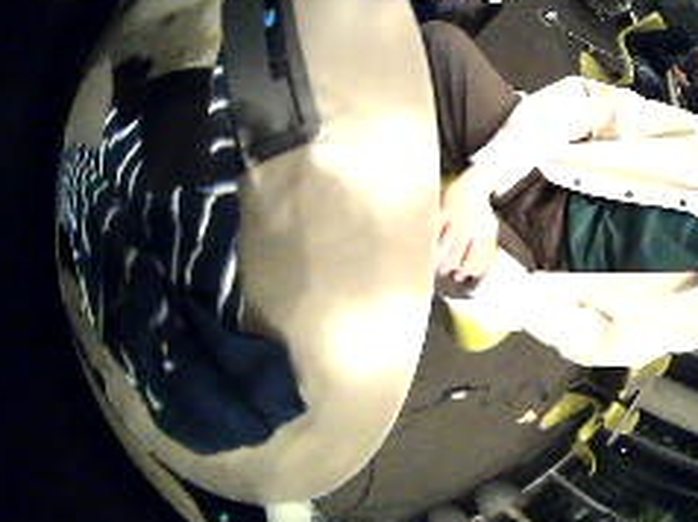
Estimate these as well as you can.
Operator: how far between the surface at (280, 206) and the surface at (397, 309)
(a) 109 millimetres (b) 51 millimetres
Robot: a
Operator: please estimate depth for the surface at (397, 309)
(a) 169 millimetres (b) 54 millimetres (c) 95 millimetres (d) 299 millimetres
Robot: a
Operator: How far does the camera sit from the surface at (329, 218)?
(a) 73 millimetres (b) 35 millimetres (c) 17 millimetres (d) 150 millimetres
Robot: d
